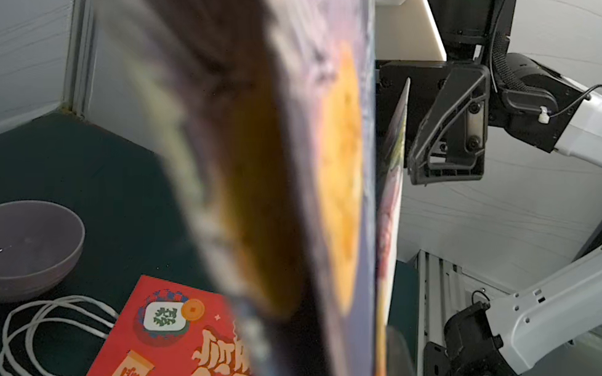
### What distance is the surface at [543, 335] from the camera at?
About 44.4 cm

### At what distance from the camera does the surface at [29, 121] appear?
About 80.6 cm

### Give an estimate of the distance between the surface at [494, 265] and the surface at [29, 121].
About 88.4 cm

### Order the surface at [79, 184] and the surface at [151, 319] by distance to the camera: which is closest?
The surface at [151, 319]

